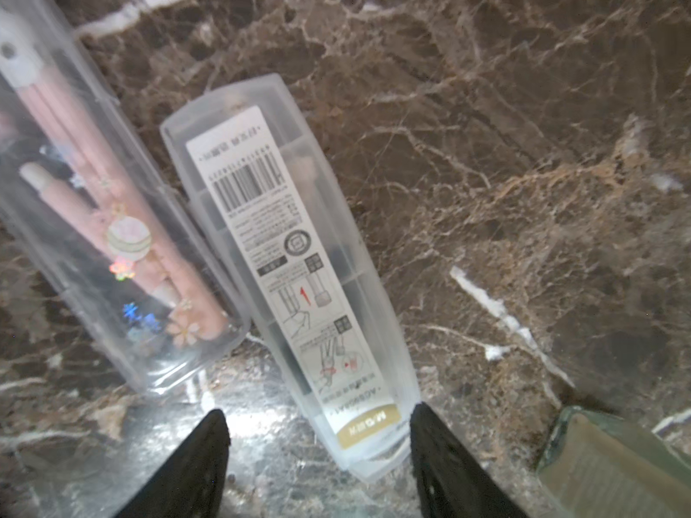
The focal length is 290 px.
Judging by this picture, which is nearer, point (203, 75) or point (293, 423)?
point (203, 75)

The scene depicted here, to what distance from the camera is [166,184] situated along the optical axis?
0.315 feet

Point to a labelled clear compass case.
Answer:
(295,269)

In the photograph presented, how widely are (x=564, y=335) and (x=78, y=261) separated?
198 mm

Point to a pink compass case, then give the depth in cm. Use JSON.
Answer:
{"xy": [84, 203], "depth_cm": 8.3}

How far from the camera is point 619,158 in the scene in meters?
0.132

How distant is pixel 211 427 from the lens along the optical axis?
3.21 inches

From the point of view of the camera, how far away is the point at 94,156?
8.1 centimetres

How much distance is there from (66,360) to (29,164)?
66mm

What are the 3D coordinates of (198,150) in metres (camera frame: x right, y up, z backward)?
(-0.043, 0.030, -0.081)

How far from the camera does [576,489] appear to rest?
0.430ft

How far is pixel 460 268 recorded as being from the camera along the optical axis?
4.94 inches

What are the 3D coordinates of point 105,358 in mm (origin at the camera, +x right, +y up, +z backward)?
(-92, -36, -102)

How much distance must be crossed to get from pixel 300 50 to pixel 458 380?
139mm

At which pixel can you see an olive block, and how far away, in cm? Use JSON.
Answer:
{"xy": [623, 462], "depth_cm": 12.0}

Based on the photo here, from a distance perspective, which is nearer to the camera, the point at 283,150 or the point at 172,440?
the point at 283,150

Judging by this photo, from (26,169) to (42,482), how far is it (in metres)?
0.113

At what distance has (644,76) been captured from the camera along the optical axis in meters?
0.129

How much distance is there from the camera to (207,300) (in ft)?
0.307

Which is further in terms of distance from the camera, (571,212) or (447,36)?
(571,212)
